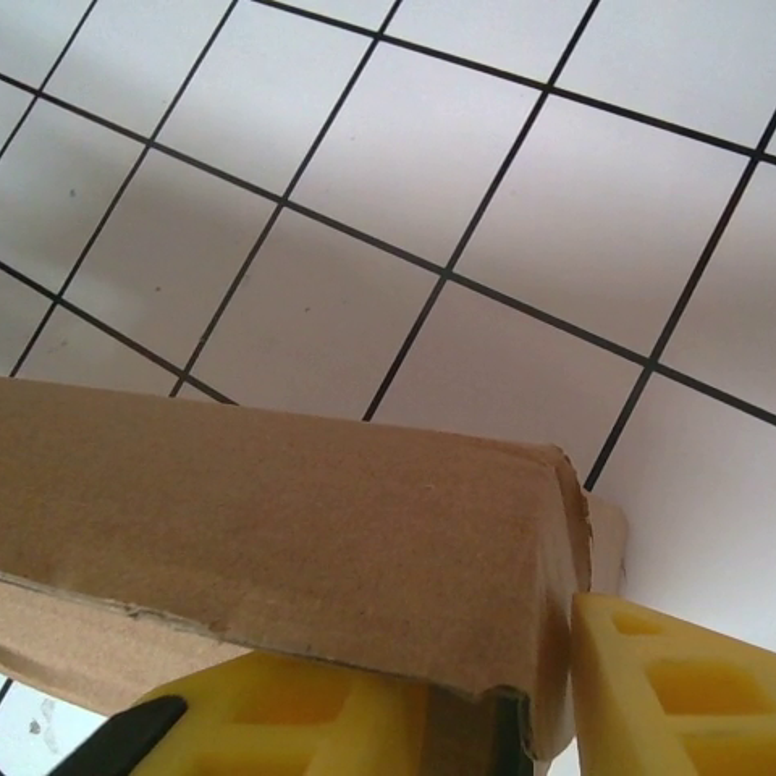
### Compute the left/right, up/down and forward/back components of the move to the cardboard located at (151, 534), in the hand frame. Answer in millimeters.
Roughly 46 mm left, 18 mm up and 1 mm back.

